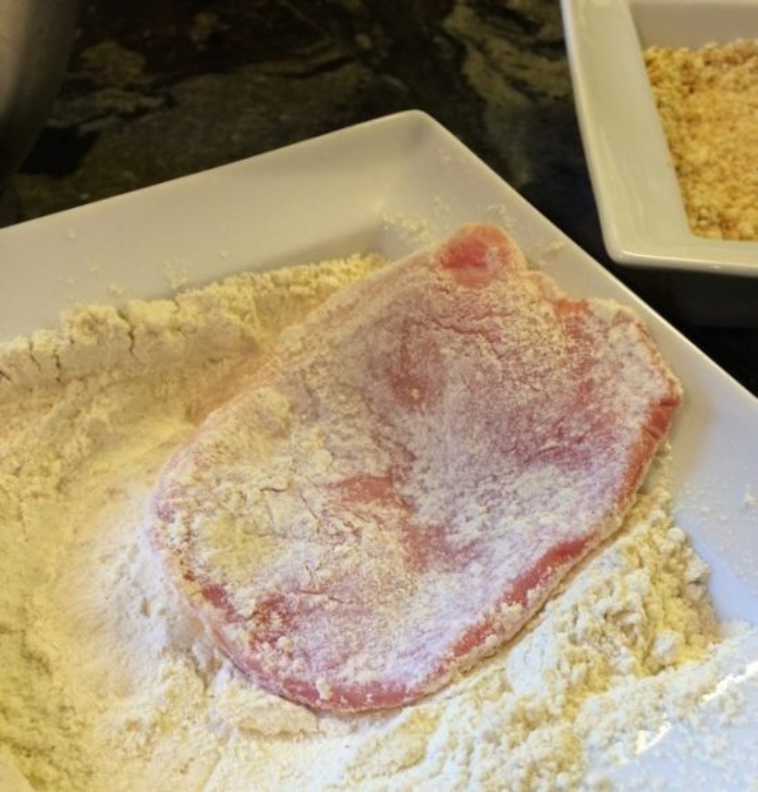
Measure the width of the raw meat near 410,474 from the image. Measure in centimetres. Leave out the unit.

8.8

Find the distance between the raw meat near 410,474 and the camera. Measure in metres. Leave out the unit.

0.387

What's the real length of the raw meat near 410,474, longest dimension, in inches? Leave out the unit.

4.9

